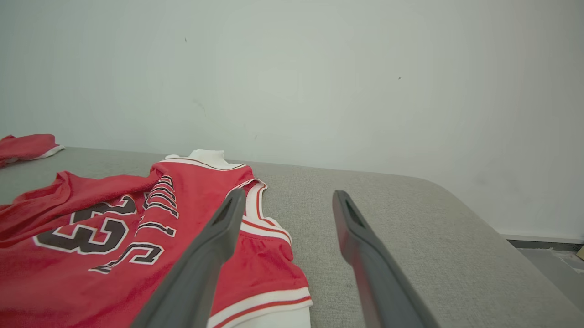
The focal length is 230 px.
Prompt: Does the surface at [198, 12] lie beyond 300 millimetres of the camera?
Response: Yes.

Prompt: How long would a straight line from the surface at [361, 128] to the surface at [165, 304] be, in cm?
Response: 63.3 centimetres.

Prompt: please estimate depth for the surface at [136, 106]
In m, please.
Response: 0.628 metres.

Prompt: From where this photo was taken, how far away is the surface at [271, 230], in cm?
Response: 23.8 centimetres.

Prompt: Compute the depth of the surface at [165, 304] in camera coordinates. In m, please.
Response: 0.054 metres.

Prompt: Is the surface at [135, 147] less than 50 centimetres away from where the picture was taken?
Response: No.

